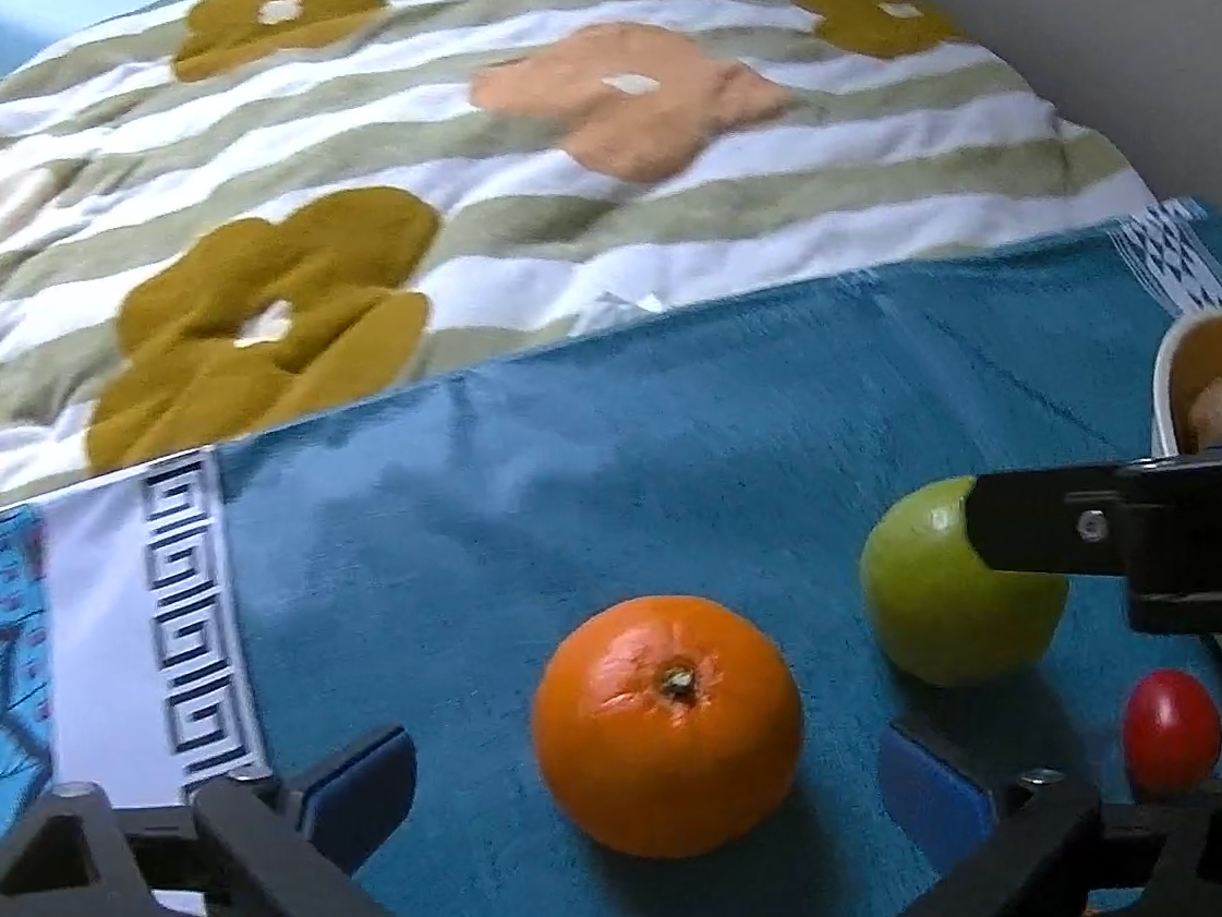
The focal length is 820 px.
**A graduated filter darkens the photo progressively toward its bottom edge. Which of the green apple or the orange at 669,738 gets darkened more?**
The orange

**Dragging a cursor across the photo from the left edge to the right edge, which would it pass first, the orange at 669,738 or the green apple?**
The orange

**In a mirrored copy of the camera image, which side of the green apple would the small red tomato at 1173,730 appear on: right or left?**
Left

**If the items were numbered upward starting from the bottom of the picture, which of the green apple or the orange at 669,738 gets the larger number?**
The green apple

